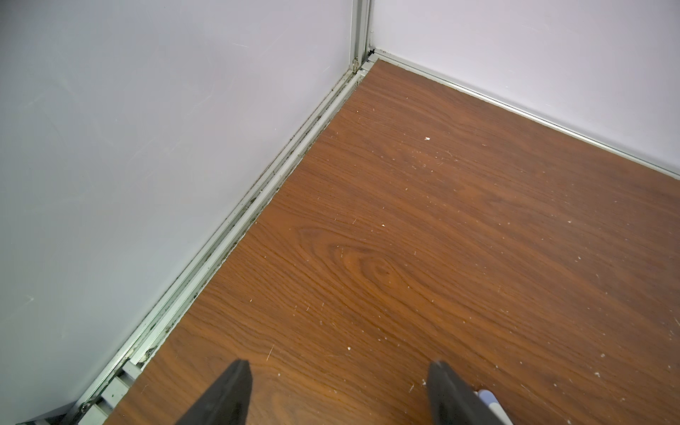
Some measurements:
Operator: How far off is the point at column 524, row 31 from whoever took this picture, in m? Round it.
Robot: Roughly 0.39 m.
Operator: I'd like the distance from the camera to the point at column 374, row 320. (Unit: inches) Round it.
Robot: Roughly 11 in.
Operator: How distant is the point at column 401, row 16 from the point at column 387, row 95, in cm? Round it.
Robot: Roughly 15 cm.
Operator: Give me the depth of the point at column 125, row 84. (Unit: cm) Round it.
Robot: Roughly 19 cm.
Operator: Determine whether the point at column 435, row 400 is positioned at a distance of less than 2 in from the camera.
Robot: No.
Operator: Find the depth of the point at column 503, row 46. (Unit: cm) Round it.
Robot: Roughly 41 cm.
